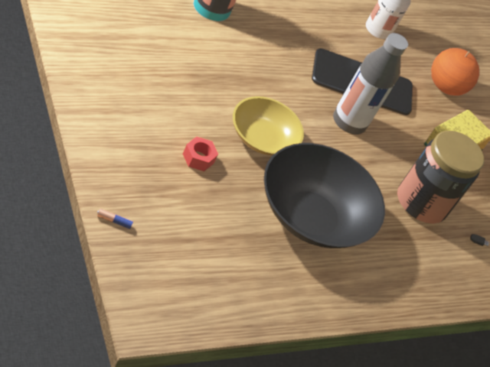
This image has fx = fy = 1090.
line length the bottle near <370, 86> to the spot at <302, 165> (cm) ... 15
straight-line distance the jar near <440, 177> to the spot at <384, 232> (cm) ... 11
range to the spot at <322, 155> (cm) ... 148
